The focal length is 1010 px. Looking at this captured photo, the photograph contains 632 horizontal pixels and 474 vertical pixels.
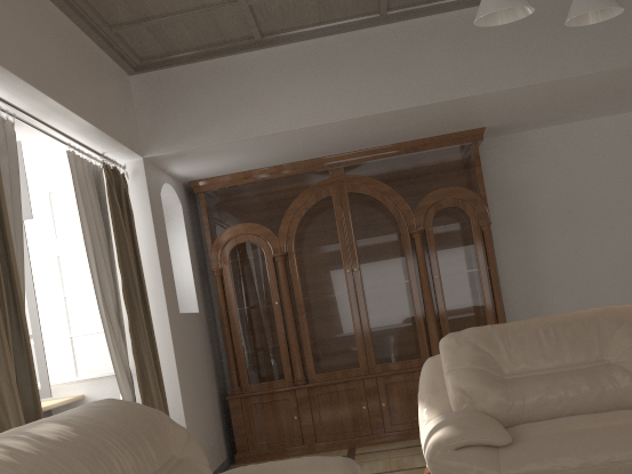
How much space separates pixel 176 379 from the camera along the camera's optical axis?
6.63 metres

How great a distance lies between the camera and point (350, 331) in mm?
8022

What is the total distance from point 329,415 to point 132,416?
4.80m

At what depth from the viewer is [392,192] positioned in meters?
8.07

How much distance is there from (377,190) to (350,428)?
1.89m

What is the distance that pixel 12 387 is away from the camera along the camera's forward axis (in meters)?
3.67

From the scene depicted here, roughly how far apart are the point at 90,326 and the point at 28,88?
248 cm

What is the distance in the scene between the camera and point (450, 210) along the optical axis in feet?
26.4

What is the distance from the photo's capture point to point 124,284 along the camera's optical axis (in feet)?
19.9

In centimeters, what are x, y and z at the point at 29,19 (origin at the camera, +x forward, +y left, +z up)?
(468, 133, 100)

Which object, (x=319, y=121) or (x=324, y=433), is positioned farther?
(x=324, y=433)

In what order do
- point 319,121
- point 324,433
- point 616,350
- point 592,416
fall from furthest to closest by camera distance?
point 324,433 > point 319,121 > point 616,350 > point 592,416

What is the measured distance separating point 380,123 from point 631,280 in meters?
2.79

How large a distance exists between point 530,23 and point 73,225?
3232mm

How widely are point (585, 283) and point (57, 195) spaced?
436cm

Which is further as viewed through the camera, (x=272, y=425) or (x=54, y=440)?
(x=272, y=425)

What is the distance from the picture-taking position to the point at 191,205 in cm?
841

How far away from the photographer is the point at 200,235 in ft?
28.2

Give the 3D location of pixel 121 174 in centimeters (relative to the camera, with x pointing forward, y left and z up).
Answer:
(655, 126, 41)

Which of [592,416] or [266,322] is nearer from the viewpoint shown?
[592,416]

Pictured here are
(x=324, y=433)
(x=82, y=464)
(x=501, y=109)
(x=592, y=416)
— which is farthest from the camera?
(x=324, y=433)

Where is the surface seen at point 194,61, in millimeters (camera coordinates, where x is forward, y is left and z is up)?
(6726, 800, 1154)

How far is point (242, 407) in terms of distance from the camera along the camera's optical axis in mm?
7982
